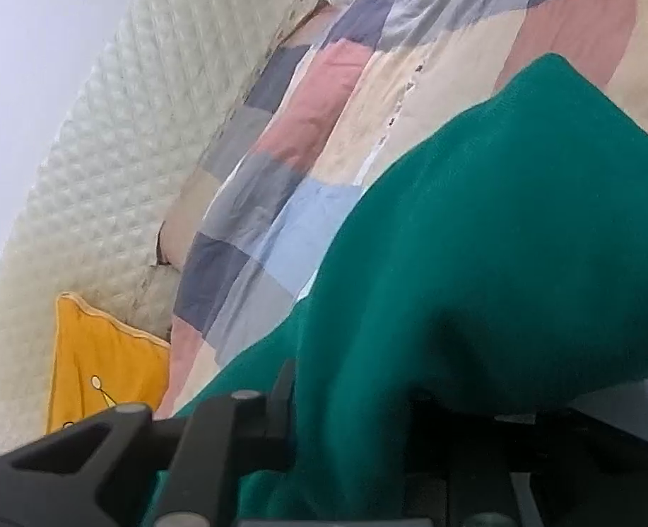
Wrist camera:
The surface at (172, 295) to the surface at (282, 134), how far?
Around 21.6 in.

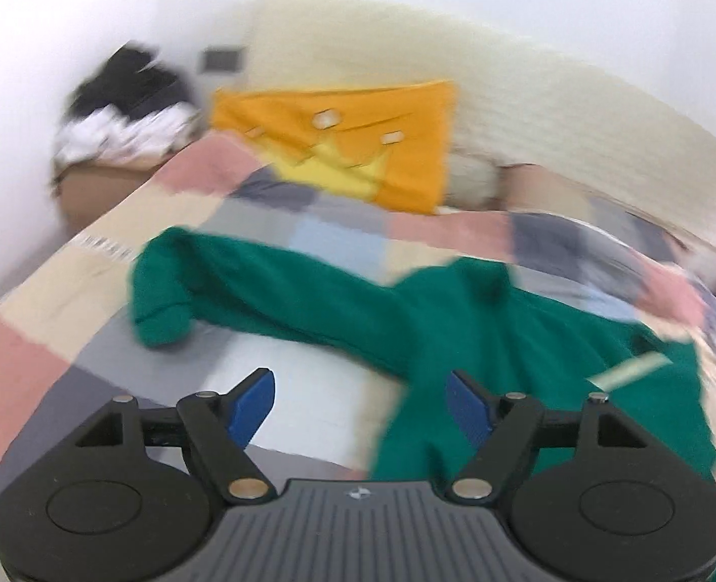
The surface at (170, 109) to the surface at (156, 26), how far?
Around 18.3 in.

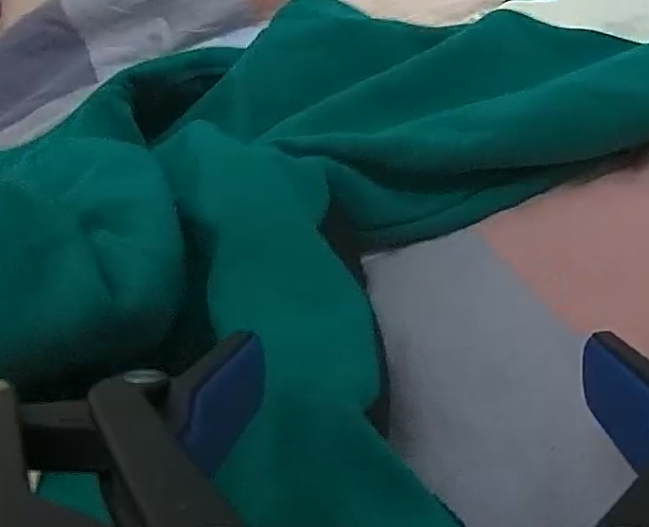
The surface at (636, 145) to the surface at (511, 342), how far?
Around 5.0 in.

